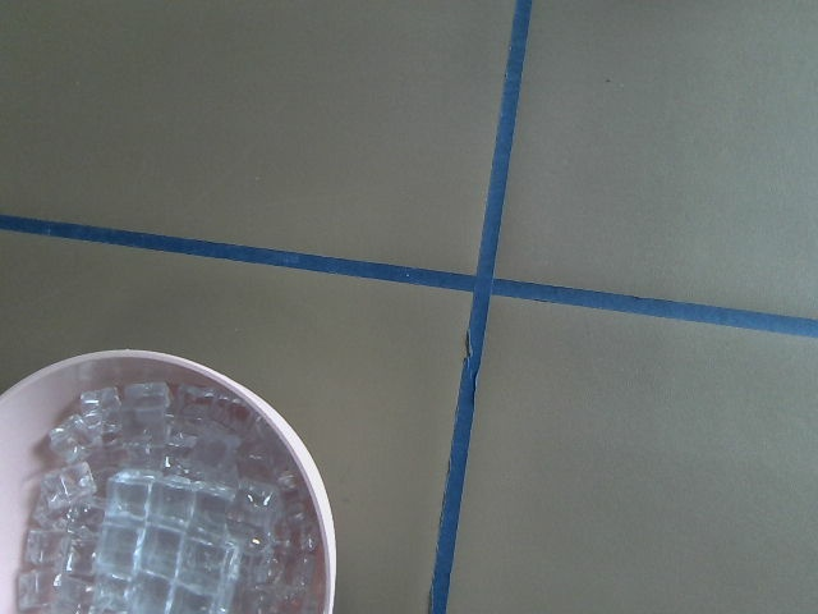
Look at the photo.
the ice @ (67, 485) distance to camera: 32.3 cm
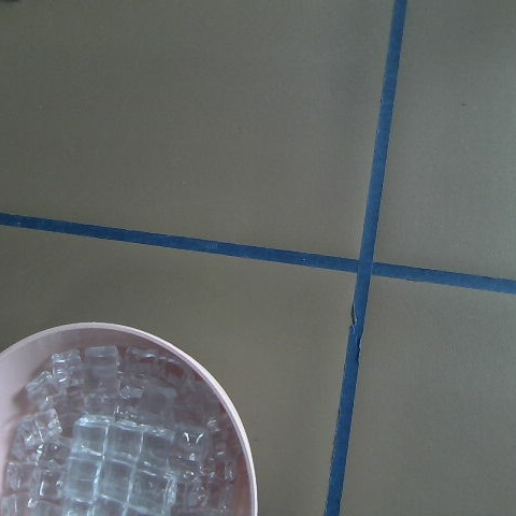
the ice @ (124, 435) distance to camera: 33.1 cm
